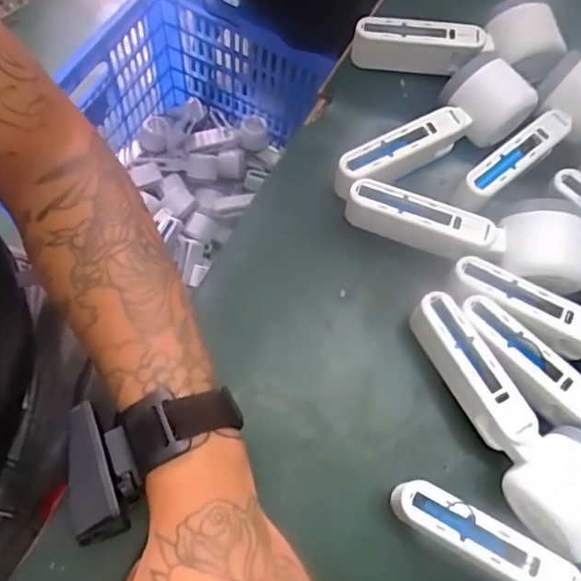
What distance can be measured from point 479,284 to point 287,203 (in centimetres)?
14.7

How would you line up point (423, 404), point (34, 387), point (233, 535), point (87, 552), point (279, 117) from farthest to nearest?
point (279, 117), point (34, 387), point (423, 404), point (87, 552), point (233, 535)

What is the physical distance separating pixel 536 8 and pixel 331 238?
0.23 metres

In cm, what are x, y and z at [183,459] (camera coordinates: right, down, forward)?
(-5.5, 8.5, 30.1)

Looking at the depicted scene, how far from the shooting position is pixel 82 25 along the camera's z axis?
1238 millimetres

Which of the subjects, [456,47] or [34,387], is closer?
[456,47]

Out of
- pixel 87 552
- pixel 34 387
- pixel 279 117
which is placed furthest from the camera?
pixel 279 117

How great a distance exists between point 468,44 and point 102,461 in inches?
15.09

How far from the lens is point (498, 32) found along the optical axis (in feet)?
1.44

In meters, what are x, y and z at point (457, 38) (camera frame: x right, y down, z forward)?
(0.127, -0.192, 0.427)

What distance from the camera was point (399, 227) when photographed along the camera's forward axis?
1.337 ft

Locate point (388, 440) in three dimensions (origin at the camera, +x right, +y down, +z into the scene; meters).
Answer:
(0.064, 0.097, 0.390)

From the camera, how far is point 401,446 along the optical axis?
1.277 ft

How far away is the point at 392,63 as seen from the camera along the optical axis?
0.46 metres

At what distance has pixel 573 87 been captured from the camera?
0.43 meters

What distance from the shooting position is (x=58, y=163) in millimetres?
331

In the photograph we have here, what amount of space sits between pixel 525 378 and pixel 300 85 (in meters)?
0.66

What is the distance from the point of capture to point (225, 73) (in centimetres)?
96.8

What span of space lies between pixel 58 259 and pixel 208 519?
0.549ft

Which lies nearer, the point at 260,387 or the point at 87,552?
the point at 87,552

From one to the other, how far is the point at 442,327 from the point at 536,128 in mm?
167

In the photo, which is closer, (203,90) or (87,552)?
(87,552)

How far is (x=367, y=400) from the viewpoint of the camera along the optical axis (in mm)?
395
